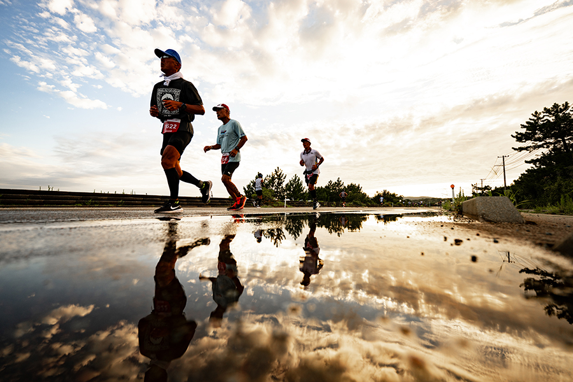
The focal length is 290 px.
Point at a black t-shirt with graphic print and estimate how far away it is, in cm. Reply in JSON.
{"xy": [178, 95], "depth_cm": 304.8}
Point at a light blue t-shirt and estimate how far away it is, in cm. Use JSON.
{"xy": [230, 138], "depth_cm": 401.5}
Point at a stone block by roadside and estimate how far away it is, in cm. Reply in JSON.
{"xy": [491, 209], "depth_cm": 268.6}
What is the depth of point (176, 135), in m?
3.014
